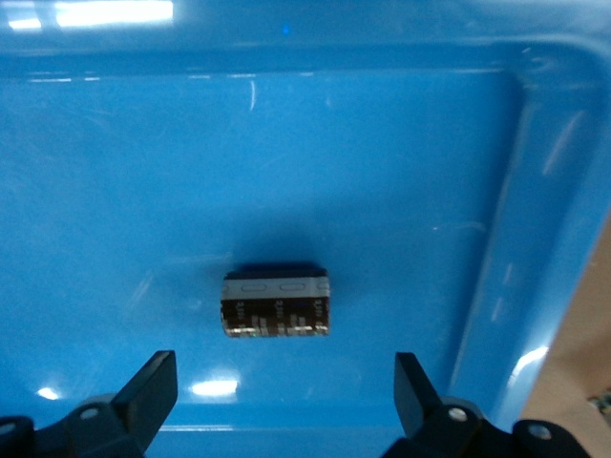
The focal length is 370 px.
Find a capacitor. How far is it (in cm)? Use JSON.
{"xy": [275, 303], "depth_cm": 15.2}
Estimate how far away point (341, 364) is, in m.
0.210
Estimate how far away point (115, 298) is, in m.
0.183
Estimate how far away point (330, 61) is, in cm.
12.2
